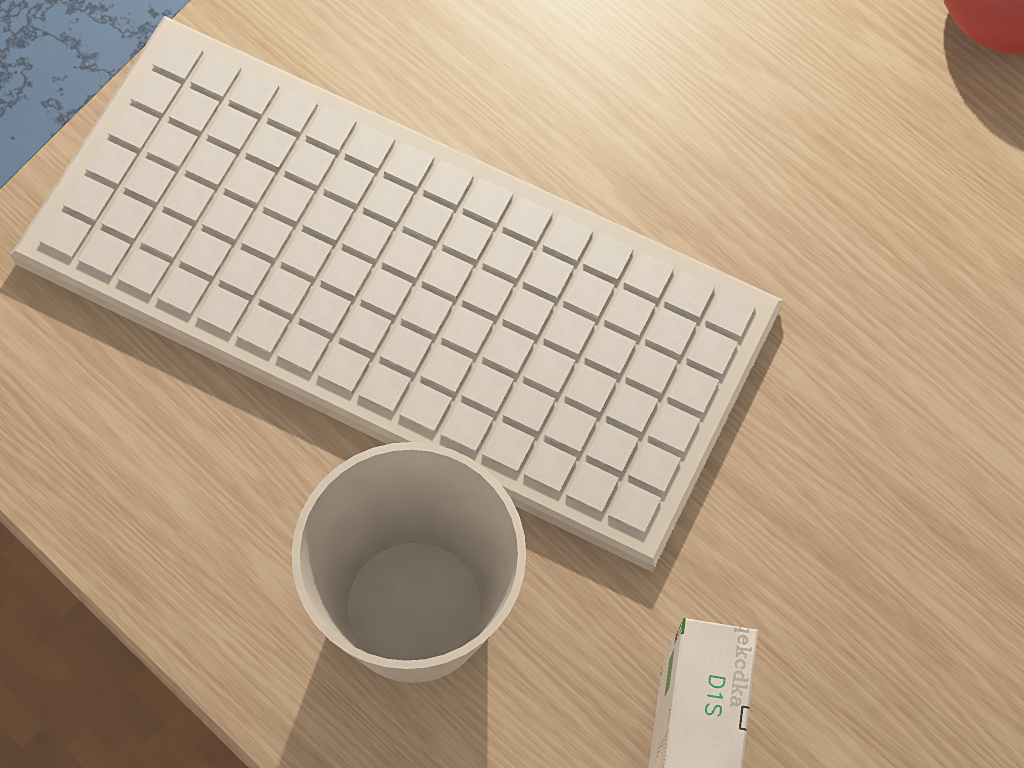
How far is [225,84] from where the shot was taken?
85.6 cm

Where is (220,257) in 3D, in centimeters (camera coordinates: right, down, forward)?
(-12.3, -5.3, 82.7)

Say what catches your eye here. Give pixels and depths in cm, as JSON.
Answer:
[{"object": "keyboard", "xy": [403, 287], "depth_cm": 82.5}]

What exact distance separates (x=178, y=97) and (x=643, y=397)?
0.243 m

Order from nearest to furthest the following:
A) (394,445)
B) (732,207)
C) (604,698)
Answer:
(394,445)
(604,698)
(732,207)

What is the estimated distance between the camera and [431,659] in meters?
0.700

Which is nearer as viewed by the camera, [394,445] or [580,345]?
[394,445]

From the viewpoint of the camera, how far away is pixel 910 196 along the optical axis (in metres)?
0.864

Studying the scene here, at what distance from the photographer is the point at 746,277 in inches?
33.41

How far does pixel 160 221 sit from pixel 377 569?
0.176 m

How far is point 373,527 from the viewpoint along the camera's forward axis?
776 mm

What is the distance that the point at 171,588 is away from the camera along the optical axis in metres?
0.795

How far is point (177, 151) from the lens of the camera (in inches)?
33.23

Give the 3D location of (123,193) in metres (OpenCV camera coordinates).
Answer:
(-0.166, -0.081, 0.840)

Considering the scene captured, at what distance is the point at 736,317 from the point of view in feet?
2.702

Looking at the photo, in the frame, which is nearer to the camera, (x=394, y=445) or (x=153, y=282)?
(x=394, y=445)

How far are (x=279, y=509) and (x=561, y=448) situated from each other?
0.389ft

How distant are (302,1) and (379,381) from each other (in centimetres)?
19.4
